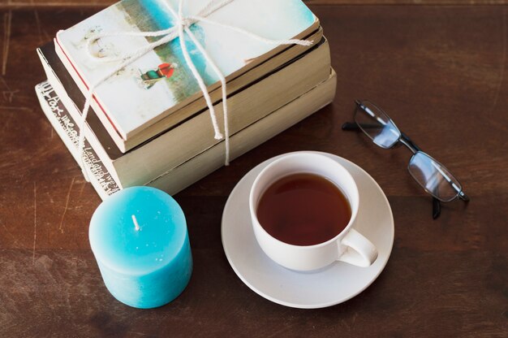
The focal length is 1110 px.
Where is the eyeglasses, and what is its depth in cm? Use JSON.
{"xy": [417, 160], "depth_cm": 99.5}
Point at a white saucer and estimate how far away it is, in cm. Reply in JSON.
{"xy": [316, 281], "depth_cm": 93.7}
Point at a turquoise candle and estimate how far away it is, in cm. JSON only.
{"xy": [141, 247], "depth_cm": 90.0}
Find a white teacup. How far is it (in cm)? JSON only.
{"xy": [329, 248], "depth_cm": 90.0}
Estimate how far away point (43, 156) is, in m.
1.01
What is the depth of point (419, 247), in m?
0.96
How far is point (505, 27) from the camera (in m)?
1.08
